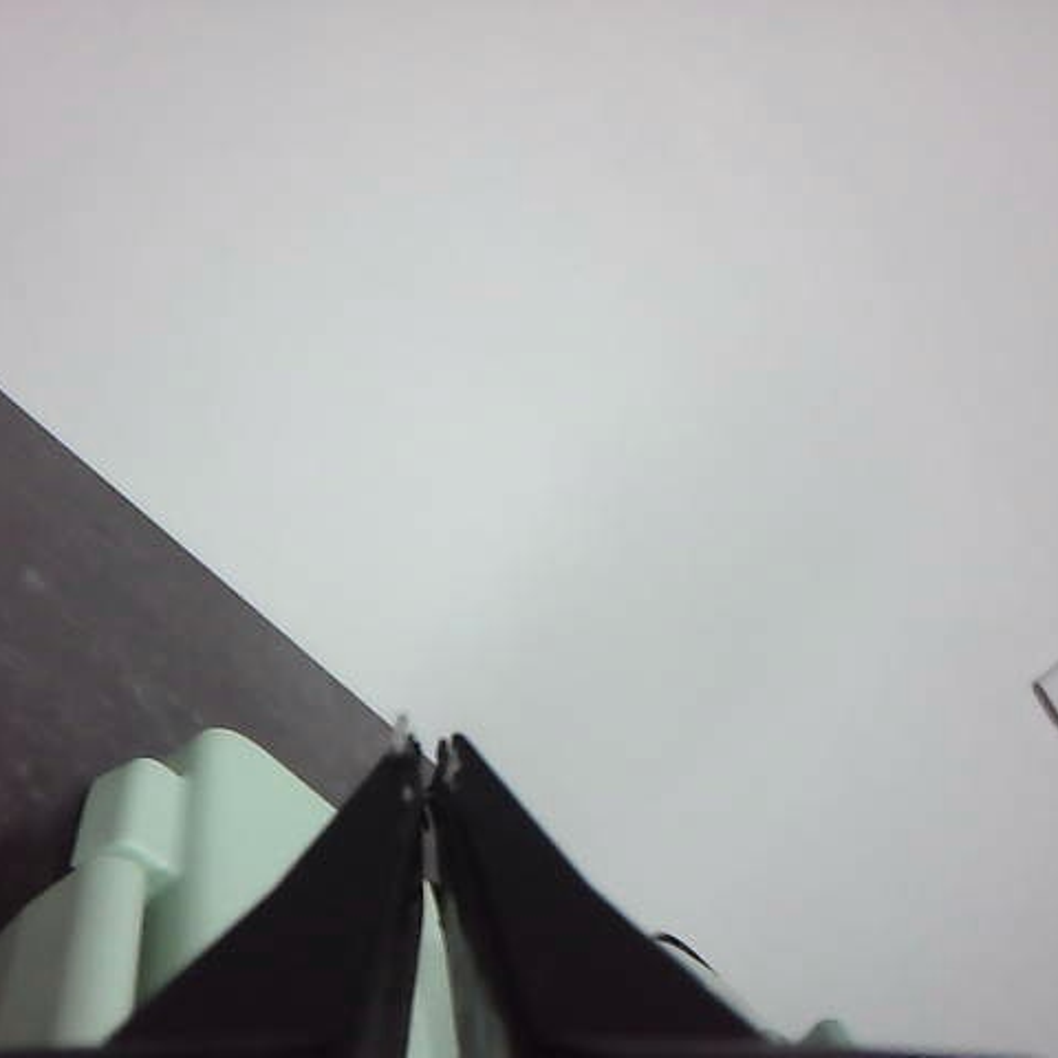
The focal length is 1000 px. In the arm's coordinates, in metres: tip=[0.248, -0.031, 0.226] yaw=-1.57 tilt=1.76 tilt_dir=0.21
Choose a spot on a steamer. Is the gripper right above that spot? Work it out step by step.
Steamer: pixel (126, 929)
Spot straight below the gripper: below the picture
Error right in the picture ≈ 0.010 m
Error up in the picture ≈ 0.135 m
Picture right, in the arm's axes = (cos(yaw), sin(yaw)) = (cos(-1.57), sin(-1.57)) = (0.001, -1.000)
Picture up, in the arm's axes = (-sin(yaw), cos(yaw)) = (1.000, 0.001)
Move = error right × picture right + error up × picture up = 0.010 × (0.001, -1.000) + 0.135 × (1.000, 0.001) = (0.135, -0.010) m
New position = tip + move = (0.248, -0.031) + (0.135, -0.010) = (0.383, -0.041) m
Distance to move = √(0.135² + (-0.010)²) = 0.135 m
Lined up (within 0.02 m)? 0.135 ≥ 0.02, so no
